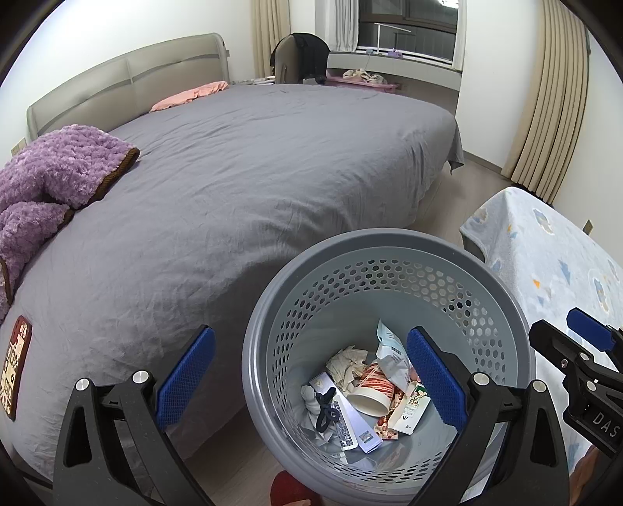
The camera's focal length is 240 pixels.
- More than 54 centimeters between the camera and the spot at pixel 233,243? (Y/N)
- N.
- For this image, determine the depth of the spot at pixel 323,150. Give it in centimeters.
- Around 38.7 centimeters.
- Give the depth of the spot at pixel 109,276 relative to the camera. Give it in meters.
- Around 0.194 meters.
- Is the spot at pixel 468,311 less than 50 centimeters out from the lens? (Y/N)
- Y.
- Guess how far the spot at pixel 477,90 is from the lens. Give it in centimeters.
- Around 115.9 centimeters.
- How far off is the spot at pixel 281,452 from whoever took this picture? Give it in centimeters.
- Around 11.1 centimeters.
